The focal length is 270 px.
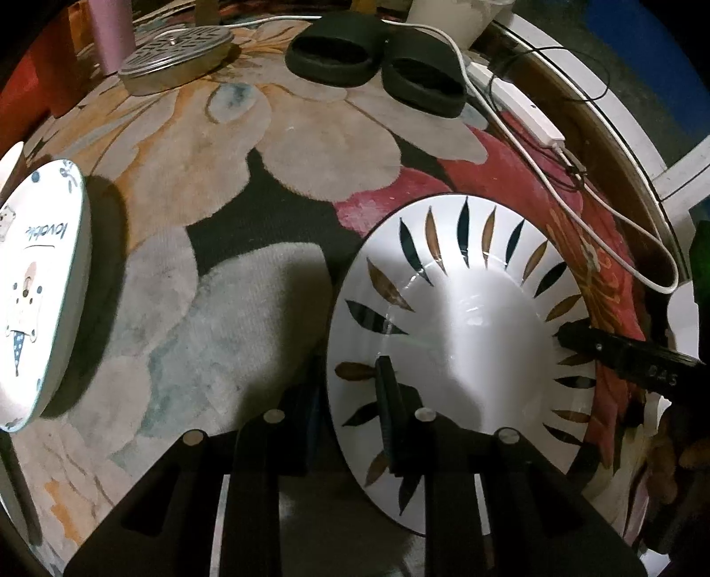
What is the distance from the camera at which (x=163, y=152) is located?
0.144 meters

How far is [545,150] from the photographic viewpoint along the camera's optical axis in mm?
279

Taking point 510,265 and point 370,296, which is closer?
point 370,296

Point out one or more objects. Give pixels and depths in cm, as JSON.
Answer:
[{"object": "floral rug", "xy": [231, 187], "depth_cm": 14.9}]

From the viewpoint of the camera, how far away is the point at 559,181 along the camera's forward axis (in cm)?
24.9

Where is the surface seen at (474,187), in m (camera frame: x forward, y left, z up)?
(0.200, -0.100, 0.091)

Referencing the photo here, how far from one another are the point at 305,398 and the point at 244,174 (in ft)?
0.463

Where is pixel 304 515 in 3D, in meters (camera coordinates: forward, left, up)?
(0.103, 0.025, -0.111)

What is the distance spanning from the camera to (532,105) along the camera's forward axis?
0.928 feet

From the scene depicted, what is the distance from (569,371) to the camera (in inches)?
5.86

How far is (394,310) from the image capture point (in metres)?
0.138

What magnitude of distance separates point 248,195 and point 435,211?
0.362 ft

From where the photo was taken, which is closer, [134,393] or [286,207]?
[134,393]

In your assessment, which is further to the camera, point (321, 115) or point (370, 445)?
point (321, 115)

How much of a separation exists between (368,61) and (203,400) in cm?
31.0

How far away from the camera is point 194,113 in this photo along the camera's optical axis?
161 mm

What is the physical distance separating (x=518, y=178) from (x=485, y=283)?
0.158m

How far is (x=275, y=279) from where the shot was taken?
5.45 inches
